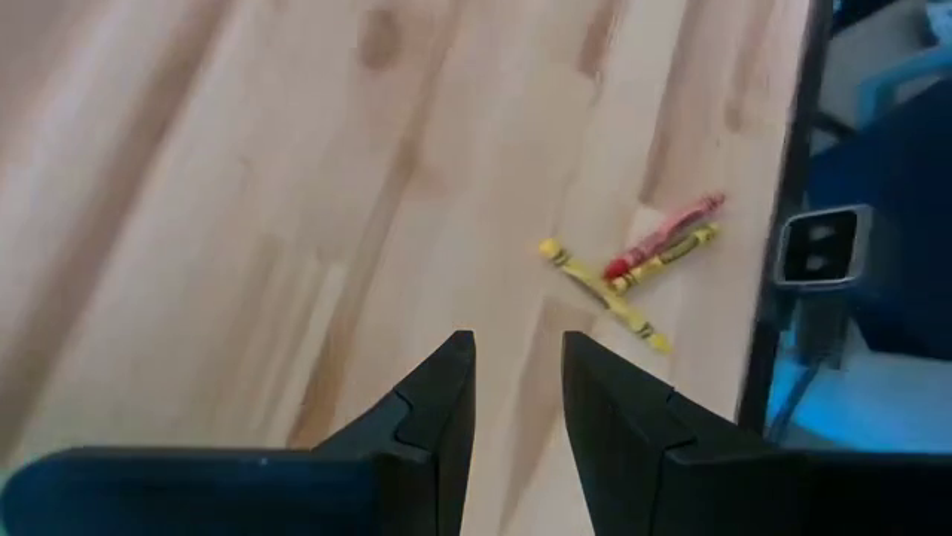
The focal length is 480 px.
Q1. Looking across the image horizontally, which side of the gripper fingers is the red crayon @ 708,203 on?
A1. Right

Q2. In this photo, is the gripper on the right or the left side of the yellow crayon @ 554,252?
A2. Left

